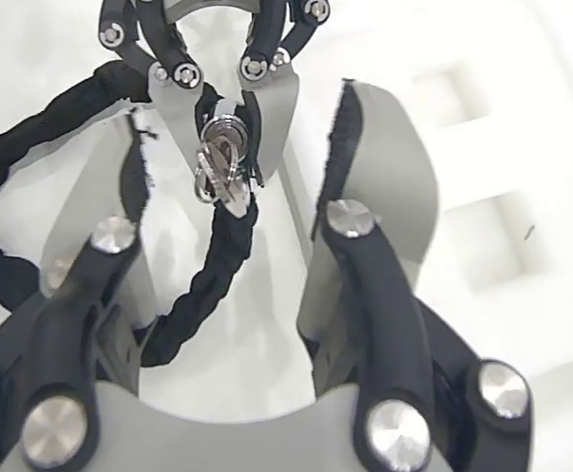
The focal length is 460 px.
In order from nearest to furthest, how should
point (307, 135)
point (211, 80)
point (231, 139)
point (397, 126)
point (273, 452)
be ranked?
point (273, 452), point (397, 126), point (231, 139), point (307, 135), point (211, 80)

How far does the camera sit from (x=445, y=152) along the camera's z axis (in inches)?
11.09

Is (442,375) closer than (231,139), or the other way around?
(442,375)

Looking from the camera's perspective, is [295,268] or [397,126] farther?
[295,268]

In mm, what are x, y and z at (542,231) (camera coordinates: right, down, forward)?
(150, -2, 286)

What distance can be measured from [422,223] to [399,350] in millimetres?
30

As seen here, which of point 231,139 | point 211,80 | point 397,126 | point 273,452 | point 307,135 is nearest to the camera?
point 273,452

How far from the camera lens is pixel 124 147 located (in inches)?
4.23

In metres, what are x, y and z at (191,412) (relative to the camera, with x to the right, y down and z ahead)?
(-0.058, 0.103, 0.292)

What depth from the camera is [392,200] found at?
0.313 feet

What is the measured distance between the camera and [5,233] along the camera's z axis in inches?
11.01

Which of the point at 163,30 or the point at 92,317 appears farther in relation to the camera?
the point at 163,30

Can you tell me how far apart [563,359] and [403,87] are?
0.179m

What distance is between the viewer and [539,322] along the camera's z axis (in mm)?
283

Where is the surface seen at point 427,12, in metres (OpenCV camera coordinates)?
(0.093, -0.144, 0.283)

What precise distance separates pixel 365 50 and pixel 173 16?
15.8 centimetres

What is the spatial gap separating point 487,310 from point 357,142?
215 millimetres

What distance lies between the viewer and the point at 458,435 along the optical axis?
3.03 inches

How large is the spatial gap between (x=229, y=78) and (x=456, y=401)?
0.264m

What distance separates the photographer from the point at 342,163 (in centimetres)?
9.9

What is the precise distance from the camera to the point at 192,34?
297 millimetres

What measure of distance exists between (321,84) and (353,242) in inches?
8.11

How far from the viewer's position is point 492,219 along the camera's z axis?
11.39 inches
